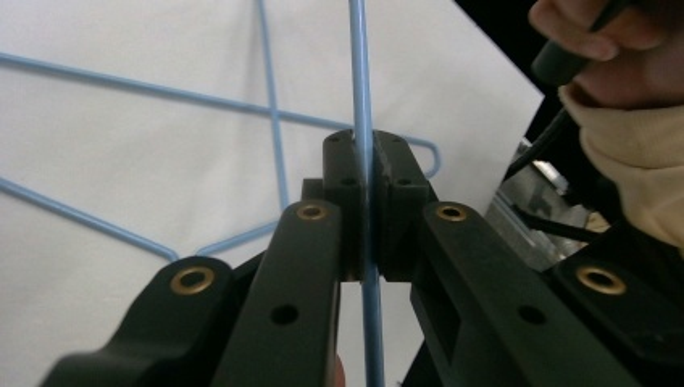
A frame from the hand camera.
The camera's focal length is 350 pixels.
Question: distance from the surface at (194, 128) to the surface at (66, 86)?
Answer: About 6.7 cm apart.

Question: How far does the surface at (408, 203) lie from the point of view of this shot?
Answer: 8.6 cm, roughly.

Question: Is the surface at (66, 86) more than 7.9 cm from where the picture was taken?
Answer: yes

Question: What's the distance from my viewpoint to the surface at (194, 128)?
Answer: Looks like 21.3 cm.

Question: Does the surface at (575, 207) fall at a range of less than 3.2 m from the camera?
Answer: yes

